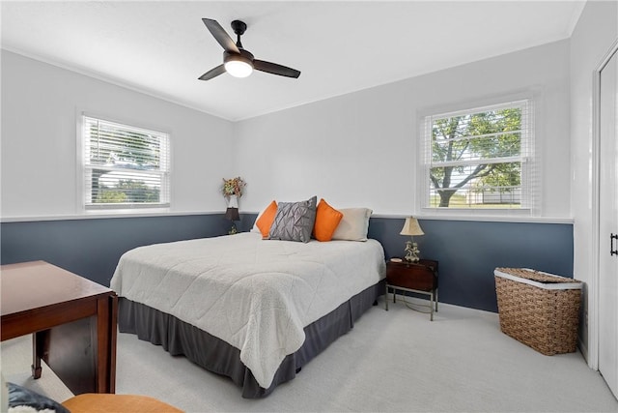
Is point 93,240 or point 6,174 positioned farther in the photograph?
point 93,240

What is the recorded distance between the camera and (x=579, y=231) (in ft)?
7.25

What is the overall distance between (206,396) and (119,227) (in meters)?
2.47

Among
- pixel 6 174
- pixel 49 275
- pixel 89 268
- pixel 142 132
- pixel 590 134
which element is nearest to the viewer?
pixel 49 275

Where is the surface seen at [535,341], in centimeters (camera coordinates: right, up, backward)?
(168, -100, -210)

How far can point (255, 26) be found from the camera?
7.55ft

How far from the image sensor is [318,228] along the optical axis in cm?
316

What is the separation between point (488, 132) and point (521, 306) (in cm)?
162

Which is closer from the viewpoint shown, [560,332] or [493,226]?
[560,332]

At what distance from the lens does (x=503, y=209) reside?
108 inches

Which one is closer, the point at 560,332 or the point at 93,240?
the point at 560,332

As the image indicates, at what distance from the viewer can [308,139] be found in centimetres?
397

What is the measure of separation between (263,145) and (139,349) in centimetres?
313

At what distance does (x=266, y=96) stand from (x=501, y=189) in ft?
9.68

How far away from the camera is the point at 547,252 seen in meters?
2.50

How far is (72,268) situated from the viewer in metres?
2.94

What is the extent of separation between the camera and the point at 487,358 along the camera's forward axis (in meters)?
2.02

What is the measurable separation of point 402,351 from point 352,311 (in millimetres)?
522

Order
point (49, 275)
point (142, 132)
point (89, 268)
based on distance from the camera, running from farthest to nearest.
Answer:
point (142, 132), point (89, 268), point (49, 275)

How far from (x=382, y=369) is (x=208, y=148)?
3.82 meters

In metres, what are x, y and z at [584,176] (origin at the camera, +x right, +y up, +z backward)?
(2.01, 0.22, -2.06)

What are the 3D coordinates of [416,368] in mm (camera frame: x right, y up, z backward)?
(718, -1082, -1893)

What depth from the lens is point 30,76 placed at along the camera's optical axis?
2.71 metres
